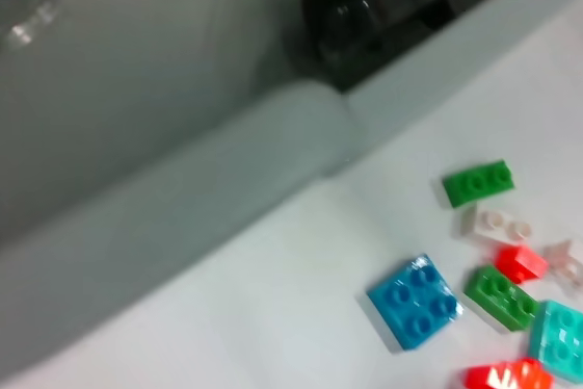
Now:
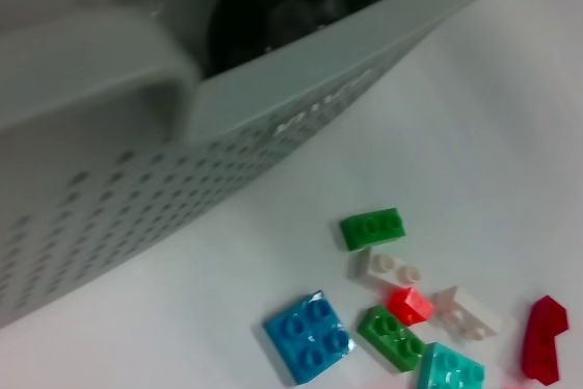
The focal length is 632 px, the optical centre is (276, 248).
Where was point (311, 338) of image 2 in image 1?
[417, 303]
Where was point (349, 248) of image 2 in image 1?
[453, 205]
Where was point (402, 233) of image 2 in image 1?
[511, 186]
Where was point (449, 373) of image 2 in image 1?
[563, 332]
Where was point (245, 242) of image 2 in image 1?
[344, 208]
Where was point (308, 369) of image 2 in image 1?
[415, 336]
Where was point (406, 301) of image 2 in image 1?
[517, 259]
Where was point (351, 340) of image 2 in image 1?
[459, 303]
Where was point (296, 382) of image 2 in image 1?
[403, 348]
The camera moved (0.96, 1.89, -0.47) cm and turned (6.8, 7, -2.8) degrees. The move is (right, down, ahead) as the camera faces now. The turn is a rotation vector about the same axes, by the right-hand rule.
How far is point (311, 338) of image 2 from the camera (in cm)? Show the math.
Match in image 1: (417, 303)
Lens distortion: small
With the camera's turn undone = (417, 303) rotated by (-6.8, -7, 2.8) degrees = (335, 383)
Parallax in y = 383 - 338 = 45 px
Pixels from centre = 383 - 248 = 135 px
Depth = (focal length * move down - pixels from centre * move ahead) / parallax = (632 * 1.89 - 135 * (-0.47)) / 45 = (1194.48 - (-63.45)) / 45 = 1257.93 / 45 = 28.0 cm
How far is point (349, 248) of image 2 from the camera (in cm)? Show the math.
Match in image 1: (453, 205)
Lens distortion: small
With the camera's turn undone = (453, 205) rotated by (-6.8, -7, 2.8) degrees = (372, 287)
Parallax in y = 287 - 248 = 39 px
Pixels from centre = 287 - 248 = 39 px
Depth = (focal length * move down - pixels from centre * move ahead) / parallax = (632 * 1.89 - 39 * (-0.47)) / 39 = (1194.48 - (-18.33)) / 39 = 1212.81 / 39 = 31.1 cm
